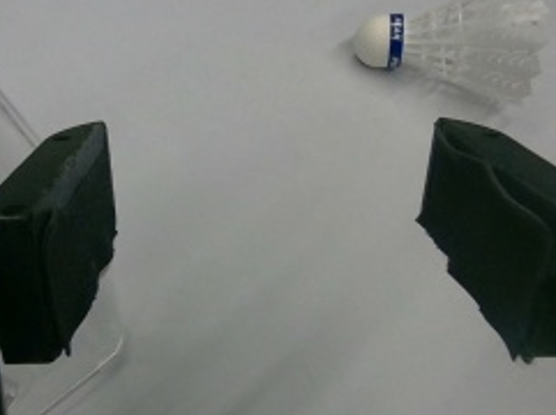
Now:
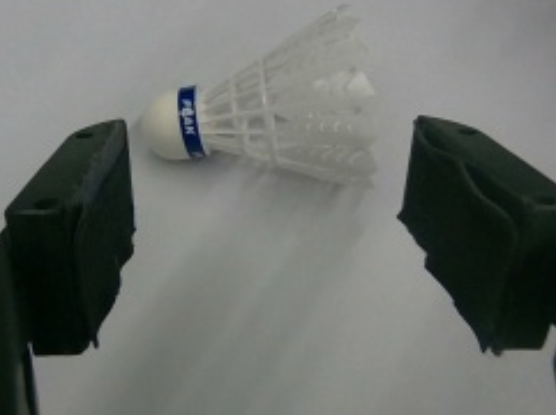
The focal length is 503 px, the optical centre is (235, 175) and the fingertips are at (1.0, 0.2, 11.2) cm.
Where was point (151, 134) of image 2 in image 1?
[363, 43]
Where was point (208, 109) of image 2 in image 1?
[408, 34]
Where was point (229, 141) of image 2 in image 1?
[419, 60]
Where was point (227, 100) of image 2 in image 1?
[423, 31]
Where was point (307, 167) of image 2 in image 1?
[477, 86]
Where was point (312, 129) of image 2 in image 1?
[488, 60]
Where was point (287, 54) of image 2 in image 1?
[476, 5]
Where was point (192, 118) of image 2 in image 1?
[400, 34]
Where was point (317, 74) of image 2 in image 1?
[501, 22]
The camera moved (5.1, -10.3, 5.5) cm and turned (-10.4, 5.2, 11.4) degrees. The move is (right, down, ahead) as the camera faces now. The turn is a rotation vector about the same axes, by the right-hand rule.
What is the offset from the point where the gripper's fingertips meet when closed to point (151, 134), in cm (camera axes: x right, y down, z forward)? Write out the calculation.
Same point in image 1: (363, 43)
Lens distortion: small
Without the rotation = (363, 43) rotated by (10.4, -5.2, -11.4) degrees = (284, -77)
Parallax in y = -77 - 134 = -211 px
Pixels from centre = -77 - 175 = -252 px
Depth = (focal length * move down - pixels from centre * move ahead) / parallax = (503 * (-10.3) - (-252) * 5.5) / (-211) = (-5180.9 - (-1386)) / (-211) = -3794.9 / (-211) = 18.0 cm
Right of the camera = (x - centre x) * depth / focal length = (151 - 235) * 18.0 / 503 = -3.0 cm
Down from the camera = (y - centre y) * depth / focal length = (134 - 175) * 18.0 / 503 = -1.5 cm
Offset = (right, down, depth) - fingertips = (-3.0, -1.5, 18.0) - (1.0, 0.2, 11.2) = (-4.0, -1.7, 6.8) cm
Would closing now pinch that exact spot? no
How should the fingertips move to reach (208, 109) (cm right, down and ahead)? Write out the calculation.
Same point in image 1: (408, 34)
Lens distortion: small
Without the rotation = (408, 34) rotated by (10.4, -5.2, -11.4) degrees = (328, -95)
Parallax in y = -95 - 109 = -204 px
Pixels from centre = -95 - 175 = -270 px
Depth = (focal length * move down - pixels from centre * move ahead) / parallax = (503 * (-10.3) - (-270) * 5.5) / (-204) = (-5180.9 - (-1485)) / (-204) = -3695.9 / (-204) = 18.1 cm
Right of the camera = (x - centre x) * depth / focal length = (208 - 235) * 18.1 / 503 = -1.0 cm
Down from the camera = (y - centre y) * depth / focal length = (109 - 175) * 18.1 / 503 = -2.4 cm
Offset = (right, down, depth) - fingertips = (-1.0, -2.4, 18.1) - (1.0, 0.2, 11.2) = (-2.0, -2.6, 6.9) cm
Would closing now pinch that exact spot? no
